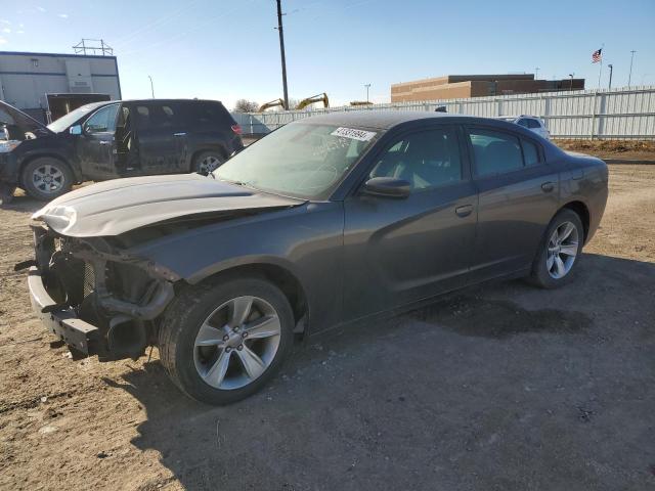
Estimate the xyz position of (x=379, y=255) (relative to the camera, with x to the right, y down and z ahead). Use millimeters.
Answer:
(350, 66, 3500)

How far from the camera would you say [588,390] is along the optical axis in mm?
3271

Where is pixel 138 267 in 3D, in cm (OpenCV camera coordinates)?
(-102, 12, 279)

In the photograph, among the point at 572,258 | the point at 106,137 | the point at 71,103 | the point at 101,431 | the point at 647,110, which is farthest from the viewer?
the point at 71,103

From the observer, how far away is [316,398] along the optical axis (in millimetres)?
3162

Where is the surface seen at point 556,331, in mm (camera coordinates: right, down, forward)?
(1820, 688, 4113)

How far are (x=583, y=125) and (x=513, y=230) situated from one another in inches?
861

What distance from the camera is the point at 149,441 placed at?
109 inches

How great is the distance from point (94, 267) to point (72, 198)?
3.13 ft

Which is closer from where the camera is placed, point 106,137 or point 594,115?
point 106,137

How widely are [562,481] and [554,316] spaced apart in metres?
2.18

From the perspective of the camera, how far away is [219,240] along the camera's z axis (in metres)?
2.86

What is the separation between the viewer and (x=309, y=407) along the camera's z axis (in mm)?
3068

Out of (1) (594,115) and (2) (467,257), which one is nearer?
(2) (467,257)

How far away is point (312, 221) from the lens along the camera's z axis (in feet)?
10.5

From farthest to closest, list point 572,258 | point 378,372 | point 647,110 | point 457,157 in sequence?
point 647,110
point 572,258
point 457,157
point 378,372

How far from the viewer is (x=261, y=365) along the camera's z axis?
10.3 feet

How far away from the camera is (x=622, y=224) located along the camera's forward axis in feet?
25.4

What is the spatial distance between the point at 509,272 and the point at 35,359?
382 centimetres

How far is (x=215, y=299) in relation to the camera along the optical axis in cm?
286

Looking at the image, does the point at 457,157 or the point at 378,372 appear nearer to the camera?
the point at 378,372

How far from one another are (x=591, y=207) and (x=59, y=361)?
4.90 m

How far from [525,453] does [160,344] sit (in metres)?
2.03
